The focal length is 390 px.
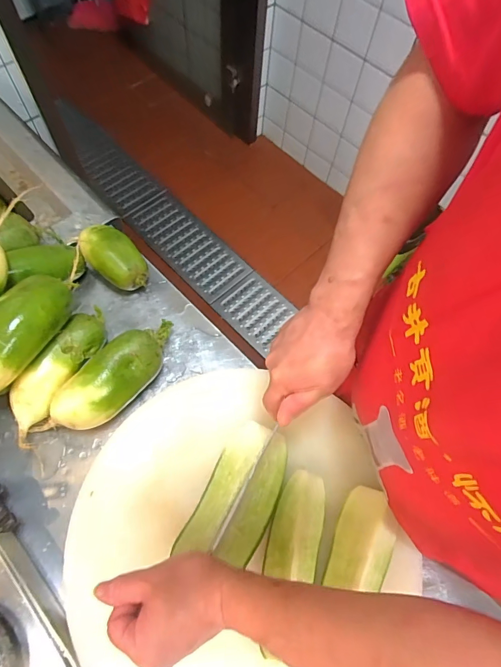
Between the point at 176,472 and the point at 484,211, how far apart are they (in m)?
0.42

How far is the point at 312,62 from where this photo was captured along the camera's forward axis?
1.51 metres

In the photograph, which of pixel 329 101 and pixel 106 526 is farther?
pixel 329 101

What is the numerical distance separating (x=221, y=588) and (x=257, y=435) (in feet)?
0.61

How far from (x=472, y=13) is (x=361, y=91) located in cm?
143.3

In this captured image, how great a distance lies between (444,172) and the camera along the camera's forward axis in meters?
0.32

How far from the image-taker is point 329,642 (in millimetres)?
266

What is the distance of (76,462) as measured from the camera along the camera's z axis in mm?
540

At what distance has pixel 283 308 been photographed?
1.54m

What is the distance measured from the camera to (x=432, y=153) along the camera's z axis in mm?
312

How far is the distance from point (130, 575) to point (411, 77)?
1.565 feet

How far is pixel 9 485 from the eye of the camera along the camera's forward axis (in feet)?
1.74

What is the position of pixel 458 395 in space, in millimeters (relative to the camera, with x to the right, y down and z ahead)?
(120, 36, 222)

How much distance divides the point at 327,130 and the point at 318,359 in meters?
1.51

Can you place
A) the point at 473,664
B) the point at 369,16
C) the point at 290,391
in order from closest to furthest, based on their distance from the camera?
the point at 473,664 → the point at 290,391 → the point at 369,16

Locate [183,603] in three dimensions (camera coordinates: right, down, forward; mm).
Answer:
(-54, 220, 314)

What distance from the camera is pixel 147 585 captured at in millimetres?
328

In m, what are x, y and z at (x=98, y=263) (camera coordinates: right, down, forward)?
(-0.240, -0.112, 0.610)

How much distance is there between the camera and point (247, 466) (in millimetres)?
464

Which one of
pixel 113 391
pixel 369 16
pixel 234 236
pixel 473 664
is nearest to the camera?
pixel 473 664

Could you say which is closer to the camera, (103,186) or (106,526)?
(106,526)

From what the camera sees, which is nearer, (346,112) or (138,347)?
(138,347)

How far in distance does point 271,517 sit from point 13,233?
1.856 feet
